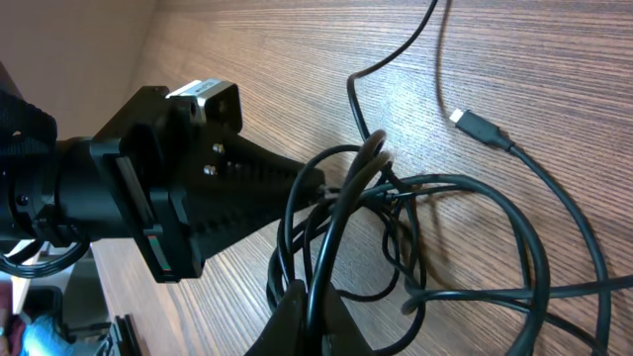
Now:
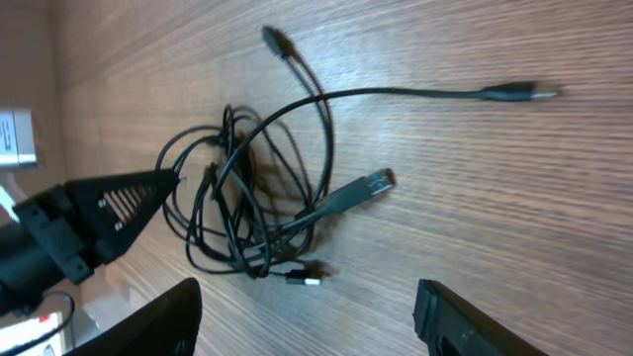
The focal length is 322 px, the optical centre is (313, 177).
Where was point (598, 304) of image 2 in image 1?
out of view
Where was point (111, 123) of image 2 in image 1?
[201, 64]
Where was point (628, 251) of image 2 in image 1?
out of view
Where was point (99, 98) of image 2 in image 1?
[199, 34]
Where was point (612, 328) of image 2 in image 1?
out of view
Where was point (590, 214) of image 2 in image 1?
out of view
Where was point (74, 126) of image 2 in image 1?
[158, 48]
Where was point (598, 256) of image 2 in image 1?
out of view
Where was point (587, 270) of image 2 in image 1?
out of view
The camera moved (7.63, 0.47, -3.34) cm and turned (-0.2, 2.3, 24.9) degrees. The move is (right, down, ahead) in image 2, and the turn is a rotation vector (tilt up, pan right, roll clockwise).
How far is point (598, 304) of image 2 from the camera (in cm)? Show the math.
Match in image 1: out of view, so can't triangulate
Depth by eye ≈ 13.8 cm
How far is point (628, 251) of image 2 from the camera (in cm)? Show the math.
Match in image 1: out of view, so can't triangulate
Depth by eye ≈ 13.1 cm
